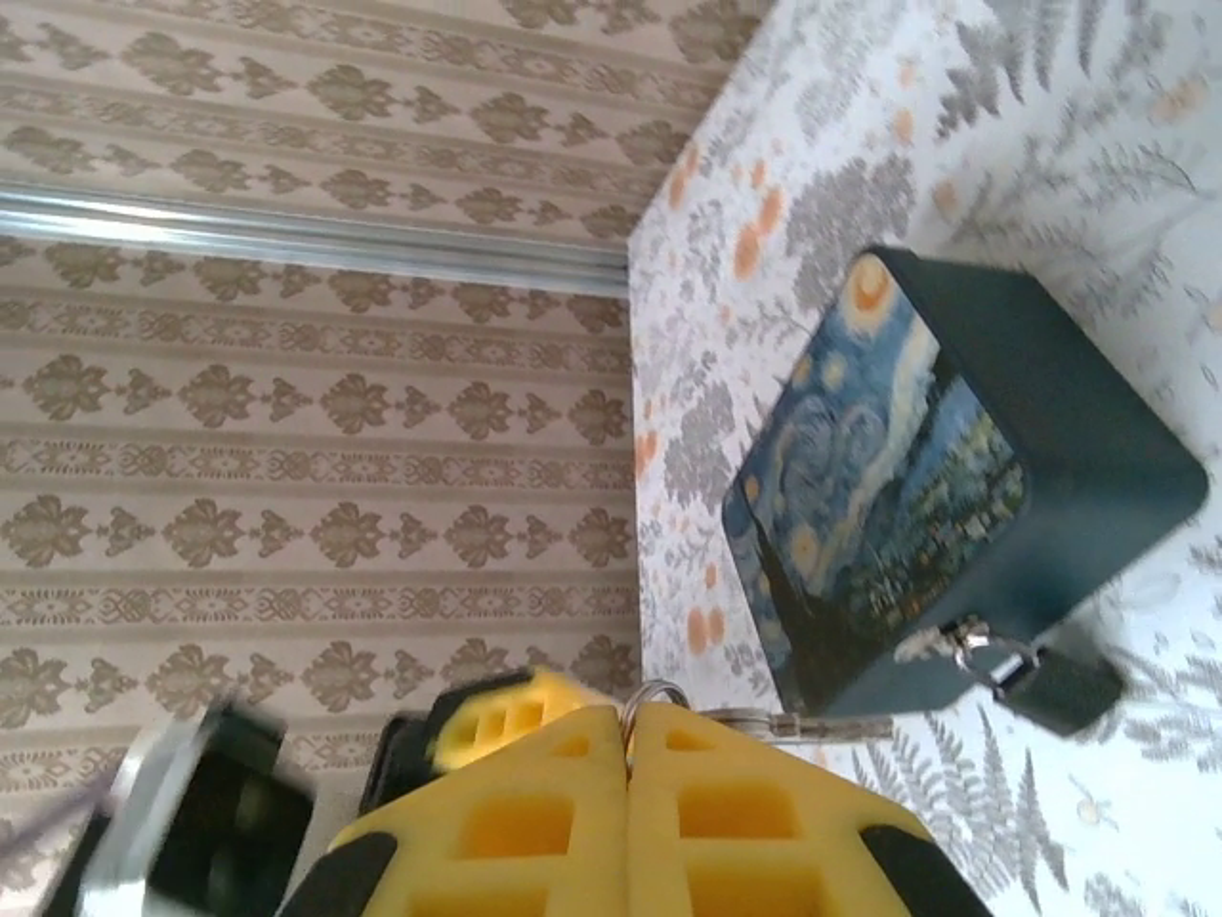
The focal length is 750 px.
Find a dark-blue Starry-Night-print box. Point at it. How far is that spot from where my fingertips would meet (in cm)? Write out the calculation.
Where the fingertips would meet: pixel (626, 742), depth: about 9.3 cm
Dark-blue Starry-Night-print box: pixel (951, 463), depth: about 23.8 cm
Ahead = object depth - fingertip depth = 23.8 - 9.3 = 14.5 cm
Right of the fingertips: about 10.6 cm
Down from the fingertips: about -3.4 cm
Straight-line distance = sqrt(ahead^2 + right^2 + down^2) = sqrt(14.5^2 + 10.6^2 + (-3.4)^2) = 18.3 cm
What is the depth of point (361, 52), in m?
0.587
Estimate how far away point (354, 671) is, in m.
0.743
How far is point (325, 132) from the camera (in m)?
0.676
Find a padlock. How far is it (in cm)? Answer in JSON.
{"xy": [1062, 692], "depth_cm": 25.8}
